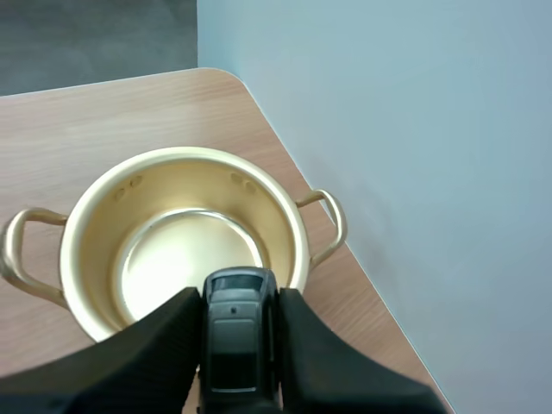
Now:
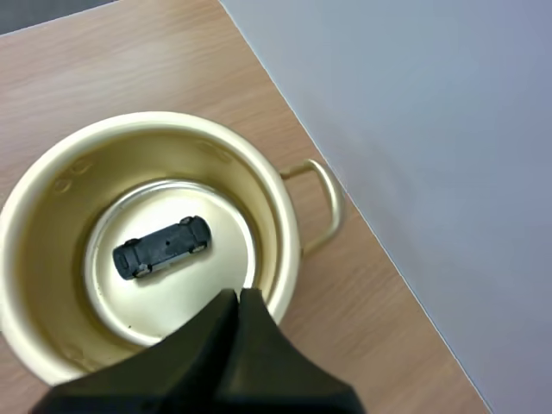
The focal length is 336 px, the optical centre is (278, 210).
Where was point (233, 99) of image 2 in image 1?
[249, 152]
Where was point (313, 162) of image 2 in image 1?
[323, 192]
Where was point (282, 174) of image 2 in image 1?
[296, 202]
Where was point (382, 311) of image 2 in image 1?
[369, 332]
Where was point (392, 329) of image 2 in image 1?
[378, 348]
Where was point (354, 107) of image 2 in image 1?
[350, 159]
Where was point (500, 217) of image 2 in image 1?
[459, 232]
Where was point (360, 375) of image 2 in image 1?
hidden
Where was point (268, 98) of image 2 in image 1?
[277, 155]
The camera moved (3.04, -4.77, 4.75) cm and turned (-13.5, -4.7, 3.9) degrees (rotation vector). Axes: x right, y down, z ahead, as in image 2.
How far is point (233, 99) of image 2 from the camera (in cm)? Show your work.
Same point in image 1: (249, 152)
Lens distortion: small
Corrected for the turn = (249, 152) rotated by (13.5, 4.7, -3.9) degrees = (269, 67)
Parallax in x = 269 - 233 = 36 px
Pixels from centre = 269 - 278 = -9 px
Depth = (focal length · move right - pixels from centre · move ahead) / parallax = (336 · 3.04 - (-9) · 4.75) / 36 = (1021.44 - (-42.75)) / 36 = 1064.19 / 36 = 29.6 cm
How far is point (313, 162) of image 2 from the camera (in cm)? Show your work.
Same point in image 1: (323, 192)
Lens distortion: small
Corrected for the turn = (323, 192) rotated by (13.5, 4.7, -3.9) degrees = (350, 105)
Parallax in y = 105 - 162 = -57 px
Pixels from centre = 105 - 210 = -105 px
Depth = (focal length · move down - pixels from centre · move ahead) / parallax = (336 · (-4.77) - (-105) · 4.75) / (-57) = (-1602.72 - (-498.75)) / (-57) = -1103.97 / (-57) = 19.4 cm
